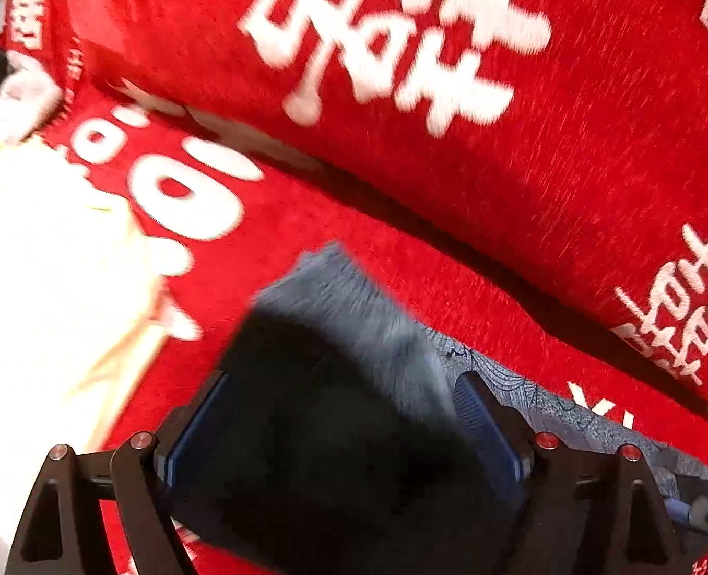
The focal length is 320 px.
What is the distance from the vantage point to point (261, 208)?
23.5 cm

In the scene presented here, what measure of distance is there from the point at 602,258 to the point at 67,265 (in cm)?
35.4

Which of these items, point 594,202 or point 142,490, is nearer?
point 142,490

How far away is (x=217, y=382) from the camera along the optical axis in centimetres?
9.8

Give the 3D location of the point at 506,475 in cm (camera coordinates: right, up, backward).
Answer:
(3.9, -4.8, -6.5)

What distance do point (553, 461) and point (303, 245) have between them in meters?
0.200

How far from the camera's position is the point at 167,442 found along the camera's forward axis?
6.7 cm

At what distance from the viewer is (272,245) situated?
22.1 centimetres

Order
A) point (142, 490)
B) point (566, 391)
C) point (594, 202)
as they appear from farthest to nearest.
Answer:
point (566, 391), point (594, 202), point (142, 490)

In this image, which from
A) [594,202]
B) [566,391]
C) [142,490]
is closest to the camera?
[142,490]

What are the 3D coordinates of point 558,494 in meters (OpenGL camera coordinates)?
(0.044, -0.044, -0.047)

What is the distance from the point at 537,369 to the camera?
211 millimetres

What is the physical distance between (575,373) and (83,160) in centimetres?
51.8

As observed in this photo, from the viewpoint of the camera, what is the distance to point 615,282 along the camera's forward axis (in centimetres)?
14.8

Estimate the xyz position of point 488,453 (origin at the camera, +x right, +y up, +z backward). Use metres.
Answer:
(0.039, -0.047, -0.078)

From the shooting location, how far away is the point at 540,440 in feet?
0.219

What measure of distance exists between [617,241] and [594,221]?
0.81 inches

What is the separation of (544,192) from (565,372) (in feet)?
0.515

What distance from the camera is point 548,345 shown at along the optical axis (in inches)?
8.67

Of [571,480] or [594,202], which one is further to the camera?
[594,202]

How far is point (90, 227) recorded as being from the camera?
0.196 meters

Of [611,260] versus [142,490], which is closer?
[142,490]

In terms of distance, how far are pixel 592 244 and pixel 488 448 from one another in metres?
0.133
